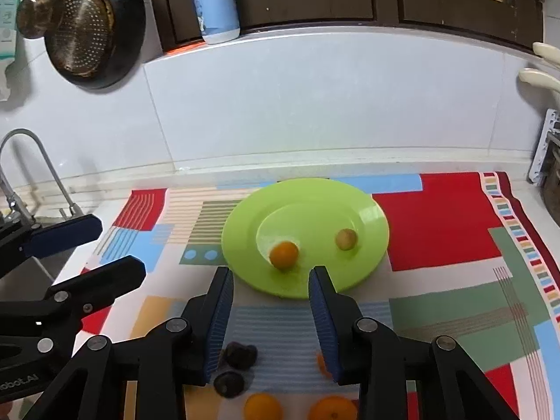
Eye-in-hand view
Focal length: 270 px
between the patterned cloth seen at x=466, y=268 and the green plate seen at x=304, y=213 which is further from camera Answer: The green plate
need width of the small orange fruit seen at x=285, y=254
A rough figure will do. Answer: 36mm
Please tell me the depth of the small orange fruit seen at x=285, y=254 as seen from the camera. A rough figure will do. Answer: 309mm
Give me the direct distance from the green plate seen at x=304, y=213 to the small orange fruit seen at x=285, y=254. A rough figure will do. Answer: 98mm
